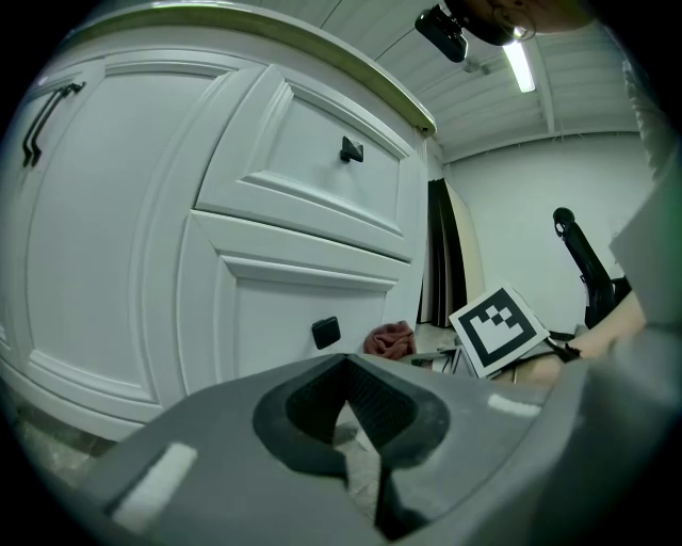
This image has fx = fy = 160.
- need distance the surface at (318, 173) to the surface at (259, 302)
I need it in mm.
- 152 millimeters.
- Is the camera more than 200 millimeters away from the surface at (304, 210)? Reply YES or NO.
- NO.
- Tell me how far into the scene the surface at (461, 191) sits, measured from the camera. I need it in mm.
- 2073 millimeters.
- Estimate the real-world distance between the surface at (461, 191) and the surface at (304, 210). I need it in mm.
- 3036 millimeters.
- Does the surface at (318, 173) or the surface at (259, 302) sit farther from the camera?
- The surface at (318, 173).
